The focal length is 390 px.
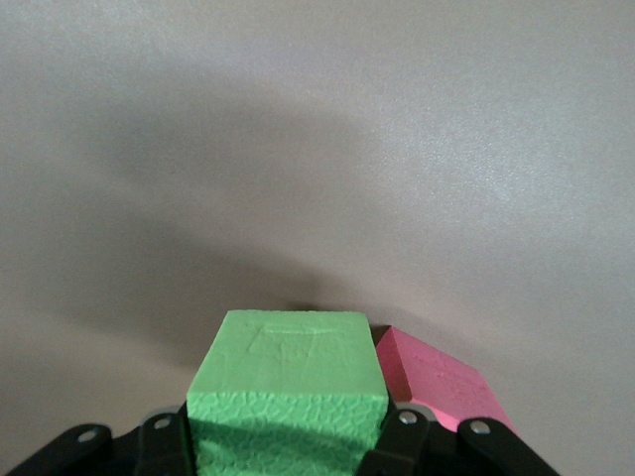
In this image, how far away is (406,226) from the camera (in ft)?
0.64

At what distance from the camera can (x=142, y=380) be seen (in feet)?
0.73

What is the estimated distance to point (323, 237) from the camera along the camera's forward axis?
7.80 inches

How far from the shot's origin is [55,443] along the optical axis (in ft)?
0.34

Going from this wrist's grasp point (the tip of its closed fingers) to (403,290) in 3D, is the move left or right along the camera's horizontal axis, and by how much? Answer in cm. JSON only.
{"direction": "right", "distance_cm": 5.5}

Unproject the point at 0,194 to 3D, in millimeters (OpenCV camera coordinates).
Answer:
(-166, -23, 197)

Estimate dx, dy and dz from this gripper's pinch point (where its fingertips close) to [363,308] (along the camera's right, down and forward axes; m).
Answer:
(0.034, -0.022, 0.044)

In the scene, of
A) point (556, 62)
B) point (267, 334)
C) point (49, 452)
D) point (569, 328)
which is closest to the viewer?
point (49, 452)

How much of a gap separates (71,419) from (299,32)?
0.840 ft

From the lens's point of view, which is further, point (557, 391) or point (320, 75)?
point (557, 391)

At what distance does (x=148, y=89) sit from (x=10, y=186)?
0.09 m

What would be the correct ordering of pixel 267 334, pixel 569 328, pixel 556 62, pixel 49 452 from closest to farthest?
pixel 49 452
pixel 267 334
pixel 556 62
pixel 569 328

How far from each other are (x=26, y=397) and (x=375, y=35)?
0.28 m

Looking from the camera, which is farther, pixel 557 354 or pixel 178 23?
pixel 557 354

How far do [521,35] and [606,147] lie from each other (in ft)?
0.22

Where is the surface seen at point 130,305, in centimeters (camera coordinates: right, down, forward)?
(-10.5, 3.7, 21.1)

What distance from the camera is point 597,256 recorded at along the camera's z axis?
0.644 ft

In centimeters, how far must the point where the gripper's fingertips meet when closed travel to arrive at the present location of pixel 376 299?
6.5

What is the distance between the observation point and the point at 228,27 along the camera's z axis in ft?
0.57

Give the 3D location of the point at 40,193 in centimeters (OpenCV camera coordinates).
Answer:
(-14.5, -2.4, 19.6)

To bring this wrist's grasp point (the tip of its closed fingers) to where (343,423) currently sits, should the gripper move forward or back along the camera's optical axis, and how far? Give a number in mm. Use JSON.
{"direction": "back", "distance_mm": 44}

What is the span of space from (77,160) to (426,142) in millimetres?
173

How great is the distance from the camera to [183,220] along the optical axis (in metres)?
0.20

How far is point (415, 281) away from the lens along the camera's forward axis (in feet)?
0.67

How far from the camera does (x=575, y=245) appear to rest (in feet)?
0.64

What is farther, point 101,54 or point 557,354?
point 557,354

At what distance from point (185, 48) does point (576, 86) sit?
18.2 centimetres
